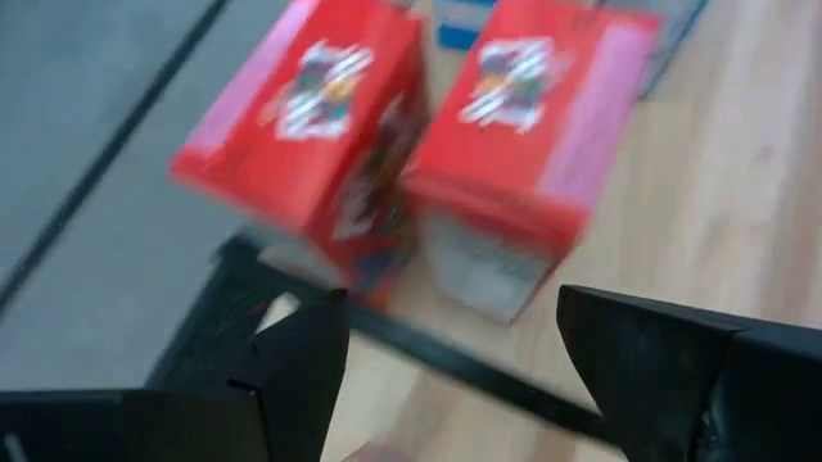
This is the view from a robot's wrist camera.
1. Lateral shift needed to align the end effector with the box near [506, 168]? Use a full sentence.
The left/right displacement of the box near [506, 168] relative to the tool tip is 1.1 centimetres to the right.
